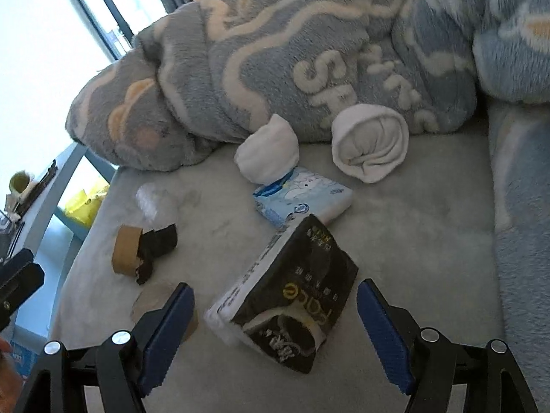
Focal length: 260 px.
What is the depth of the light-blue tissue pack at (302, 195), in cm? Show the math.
Physical span ≈ 8.0 cm
Edge pixels: (254, 198), (352, 193)
Apparent span = √((352 − 254)² + (198 − 193)²) = 98 px
Depth = focal length × physical span ÷ apparent span = 260 × 8.0 ÷ 98 = 21.2 cm
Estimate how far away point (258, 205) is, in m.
0.22
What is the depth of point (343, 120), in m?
0.20
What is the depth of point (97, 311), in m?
0.20
